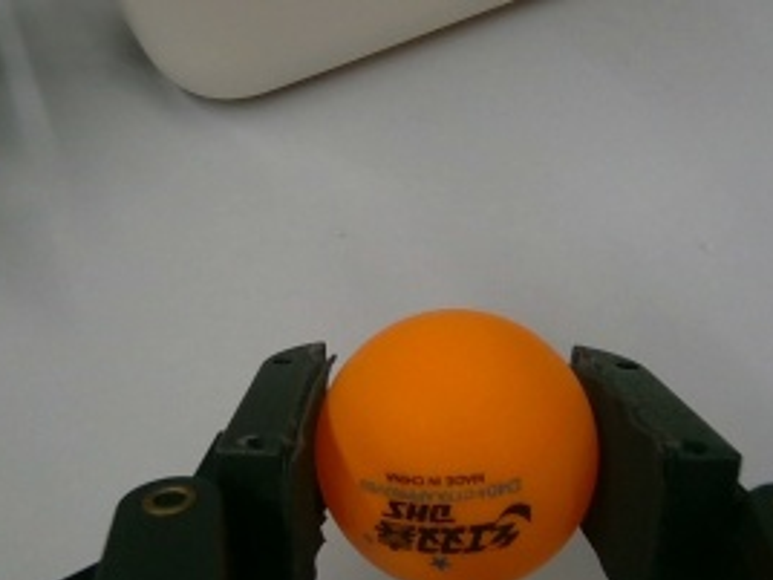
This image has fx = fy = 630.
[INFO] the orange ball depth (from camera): 62 mm.
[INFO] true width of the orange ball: 31 mm.
